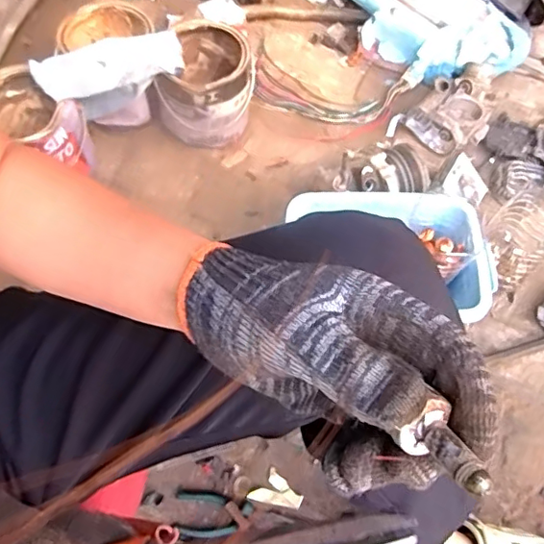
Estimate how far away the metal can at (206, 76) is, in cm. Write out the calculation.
Edges: (204, 19), (204, 147)
Actual span ≈ 22.2 cm
Span in pixels = 147 - 19 = 128 px
Focal length ≈ 540 px
Distance = focal length · actual span / span in pixels = 540 · 22.2 / 128 = 93.7 cm
